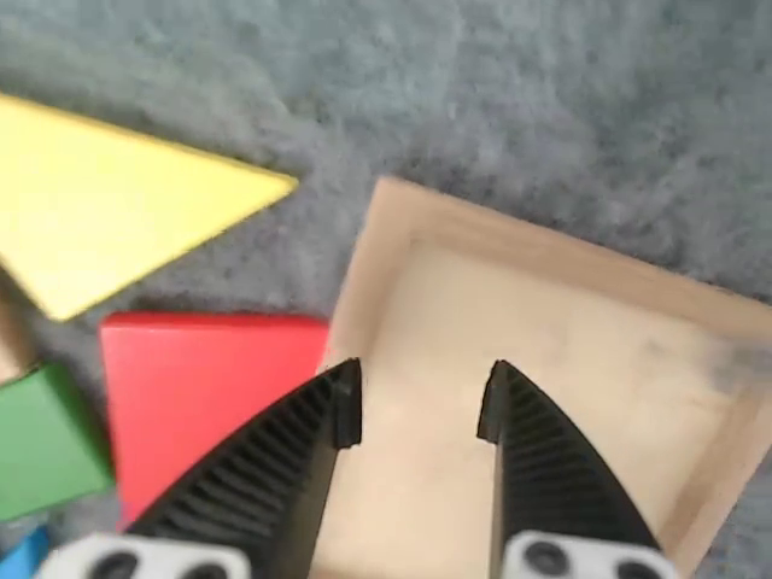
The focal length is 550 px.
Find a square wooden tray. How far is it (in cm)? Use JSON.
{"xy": [653, 356], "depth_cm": 14.6}
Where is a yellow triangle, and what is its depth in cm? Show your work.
Location: (103, 202)
Edges: (103, 298), (149, 137)
Size in pixels = sqrt((149 - 103)**2 + (298 - 137)**2) = 167 px
True size ~ 4.1 cm
Distance = focal length * true size / size in pixels = 550 * 4.1 / 167 = 13.5 cm
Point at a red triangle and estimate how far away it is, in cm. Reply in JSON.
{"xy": [191, 376], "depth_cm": 13.7}
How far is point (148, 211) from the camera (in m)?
0.13
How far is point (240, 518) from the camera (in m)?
0.08
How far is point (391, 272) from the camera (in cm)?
13.5
